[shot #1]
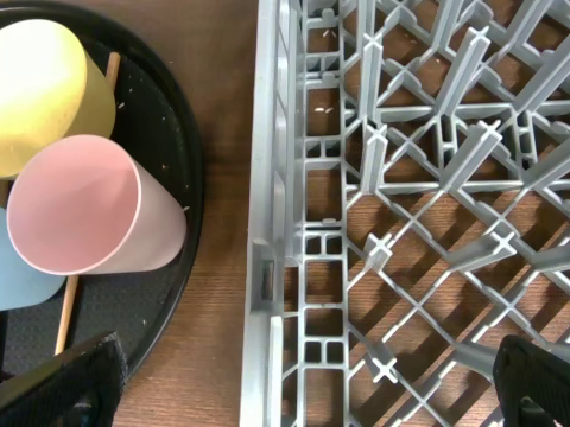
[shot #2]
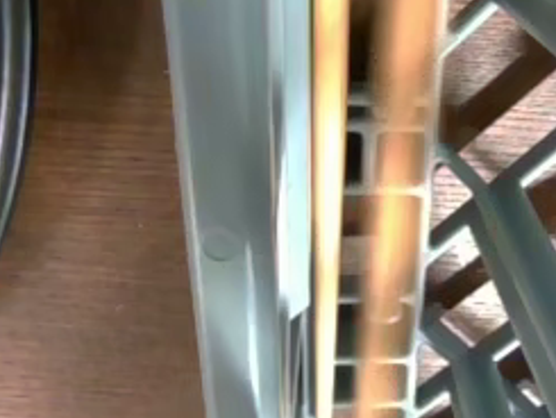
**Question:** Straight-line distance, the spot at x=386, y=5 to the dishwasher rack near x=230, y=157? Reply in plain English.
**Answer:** The vector from the spot at x=386, y=5 to the dishwasher rack near x=230, y=157 has a length of 0.089 metres.

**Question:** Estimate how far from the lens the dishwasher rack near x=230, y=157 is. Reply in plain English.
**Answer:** The dishwasher rack near x=230, y=157 is at a depth of 0.083 metres.

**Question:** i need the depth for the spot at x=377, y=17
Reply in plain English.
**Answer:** The spot at x=377, y=17 appears at a camera distance of 0.161 metres.

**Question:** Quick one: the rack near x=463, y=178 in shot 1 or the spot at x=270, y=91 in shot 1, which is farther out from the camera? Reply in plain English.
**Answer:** Of the two, the spot at x=270, y=91 in shot 1 and the rack near x=463, y=178 in shot 1, the farther is the rack near x=463, y=178 in shot 1.

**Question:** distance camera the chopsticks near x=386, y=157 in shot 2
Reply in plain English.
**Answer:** The chopsticks near x=386, y=157 in shot 2 is at a depth of 0.172 metres.

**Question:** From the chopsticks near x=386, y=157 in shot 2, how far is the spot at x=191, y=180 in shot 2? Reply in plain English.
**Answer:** From the chopsticks near x=386, y=157 in shot 2 to the spot at x=191, y=180 in shot 2 it is 0.094 metres.

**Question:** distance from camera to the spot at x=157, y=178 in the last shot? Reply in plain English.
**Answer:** The distance from the camera to the spot at x=157, y=178 in the last shot is 0.194 metres.

